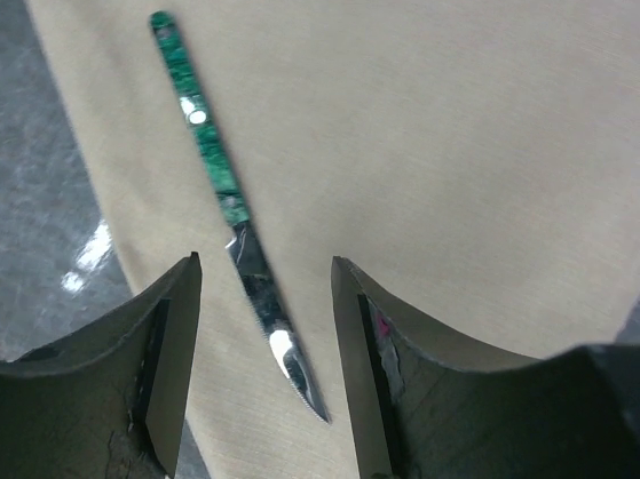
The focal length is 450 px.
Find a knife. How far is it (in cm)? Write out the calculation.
Position in the image: (244, 247)
Edges: (153, 14), (305, 403)
Span in pixels = √((305 - 153)² + (403 - 14)²) = 418 px
Actual span ≈ 22.3 cm
Distance = focal length · actual span / span in pixels = 450 · 22.3 / 418 = 24.0 cm
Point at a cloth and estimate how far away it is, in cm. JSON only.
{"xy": [425, 93], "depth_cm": 22.9}
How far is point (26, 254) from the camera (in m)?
0.249
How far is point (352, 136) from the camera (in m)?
0.233
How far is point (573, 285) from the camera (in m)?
0.231
